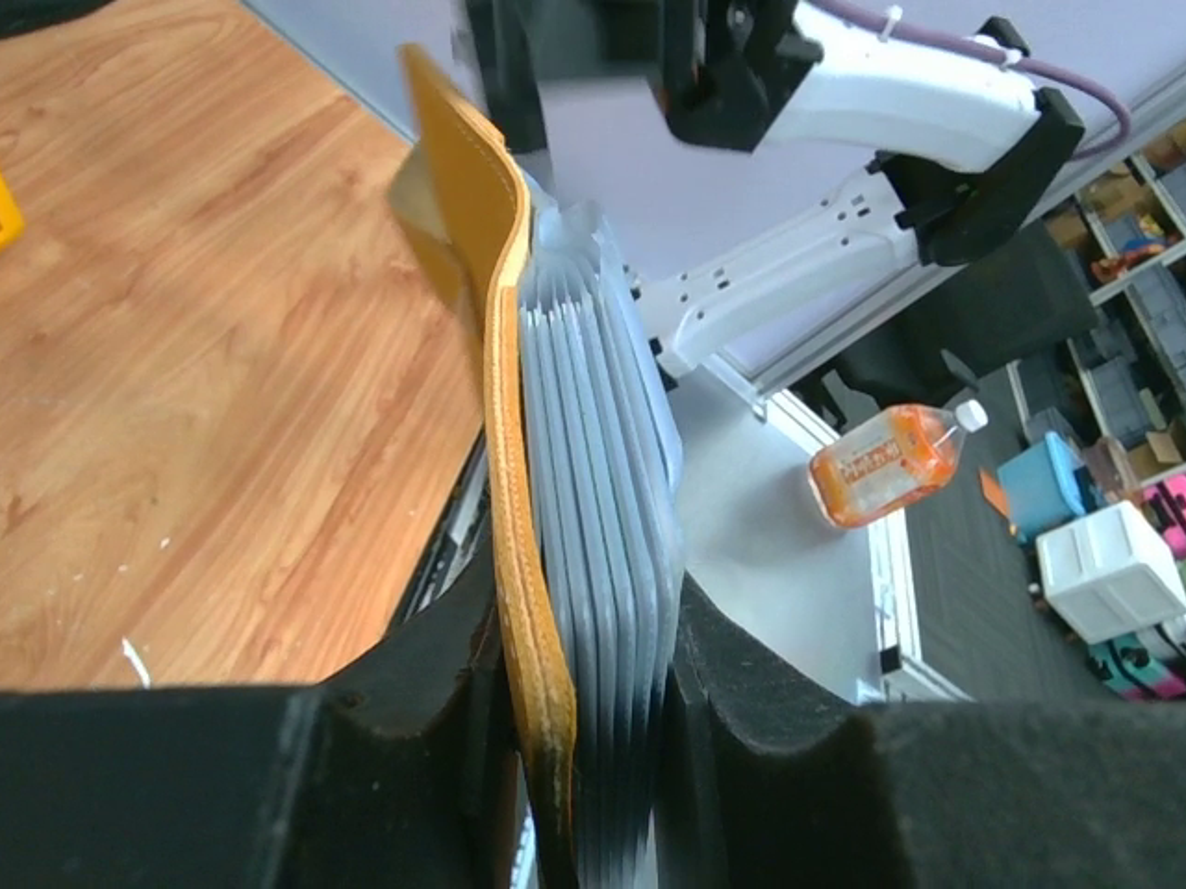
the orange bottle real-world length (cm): 20.4
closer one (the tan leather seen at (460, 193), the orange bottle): tan leather
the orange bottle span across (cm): 10.2
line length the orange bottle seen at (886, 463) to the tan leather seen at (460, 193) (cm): 82.3
